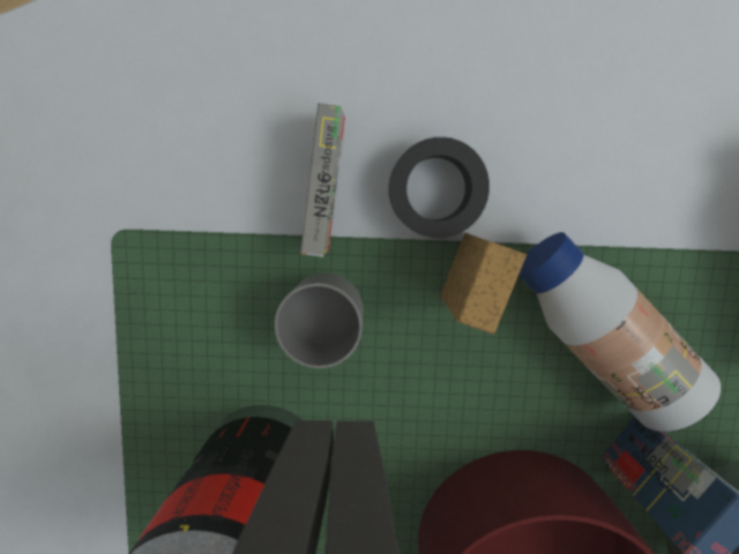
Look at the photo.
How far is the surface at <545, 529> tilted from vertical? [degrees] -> 90 deg
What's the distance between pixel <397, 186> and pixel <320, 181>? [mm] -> 39 millimeters
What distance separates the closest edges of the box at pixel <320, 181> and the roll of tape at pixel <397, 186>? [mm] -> 27 millimeters
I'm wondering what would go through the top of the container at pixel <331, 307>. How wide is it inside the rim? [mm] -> 39 millimeters
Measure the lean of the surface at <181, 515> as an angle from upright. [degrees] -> 0 deg
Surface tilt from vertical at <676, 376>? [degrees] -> 82 deg
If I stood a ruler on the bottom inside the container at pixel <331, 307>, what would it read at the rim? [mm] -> 30 millimeters
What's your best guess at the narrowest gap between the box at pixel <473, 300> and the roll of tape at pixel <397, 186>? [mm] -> 3 millimeters
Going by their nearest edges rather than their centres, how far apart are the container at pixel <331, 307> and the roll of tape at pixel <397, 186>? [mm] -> 43 millimeters
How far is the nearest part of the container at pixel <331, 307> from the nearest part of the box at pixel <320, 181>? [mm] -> 12 millimeters
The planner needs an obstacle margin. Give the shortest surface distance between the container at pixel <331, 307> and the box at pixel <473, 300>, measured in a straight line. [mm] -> 42 millimeters
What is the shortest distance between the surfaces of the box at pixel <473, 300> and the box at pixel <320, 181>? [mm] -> 66 millimeters
